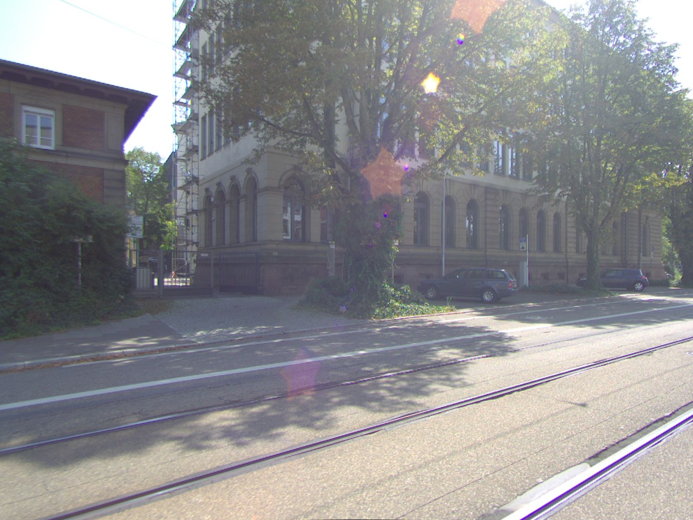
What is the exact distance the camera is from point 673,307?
13.8m

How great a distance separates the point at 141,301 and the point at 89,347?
6807 millimetres

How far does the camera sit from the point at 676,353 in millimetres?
6893

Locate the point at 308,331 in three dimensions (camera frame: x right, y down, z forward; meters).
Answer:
(-0.89, 1.63, 10.15)

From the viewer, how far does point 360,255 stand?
1372 cm

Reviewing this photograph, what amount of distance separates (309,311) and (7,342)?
710 centimetres

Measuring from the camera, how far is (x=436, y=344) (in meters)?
7.79

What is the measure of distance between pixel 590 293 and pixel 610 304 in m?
6.10

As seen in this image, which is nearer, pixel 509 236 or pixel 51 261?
pixel 51 261

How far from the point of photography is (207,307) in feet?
44.9

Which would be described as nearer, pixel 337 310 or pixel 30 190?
pixel 30 190

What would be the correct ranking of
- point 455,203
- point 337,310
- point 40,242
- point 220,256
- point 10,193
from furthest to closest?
point 455,203 → point 220,256 → point 337,310 → point 40,242 → point 10,193

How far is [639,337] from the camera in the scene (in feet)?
27.5

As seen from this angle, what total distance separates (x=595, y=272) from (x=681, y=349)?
18561 mm

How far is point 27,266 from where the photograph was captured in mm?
10318

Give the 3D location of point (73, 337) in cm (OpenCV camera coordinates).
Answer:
(-563, 155, 903)

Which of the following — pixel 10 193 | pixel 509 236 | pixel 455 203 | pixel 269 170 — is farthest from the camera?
pixel 509 236

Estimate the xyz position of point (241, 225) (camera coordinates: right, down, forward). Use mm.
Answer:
(-5211, -1641, 21389)

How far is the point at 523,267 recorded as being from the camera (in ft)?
82.1

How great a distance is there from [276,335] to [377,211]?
5.70 m

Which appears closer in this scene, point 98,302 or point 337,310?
point 98,302

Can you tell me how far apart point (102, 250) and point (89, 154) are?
4.23 metres

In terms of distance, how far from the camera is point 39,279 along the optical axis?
10327mm
